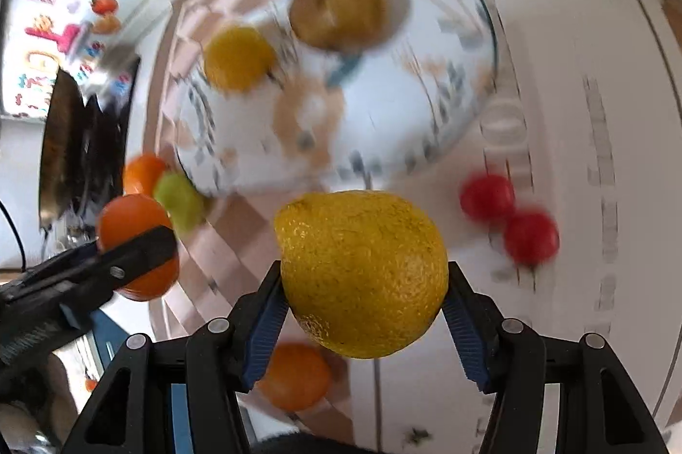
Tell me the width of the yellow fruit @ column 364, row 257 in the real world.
55 mm
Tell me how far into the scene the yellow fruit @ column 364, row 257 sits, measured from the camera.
83 mm
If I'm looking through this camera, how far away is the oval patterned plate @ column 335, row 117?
197 mm
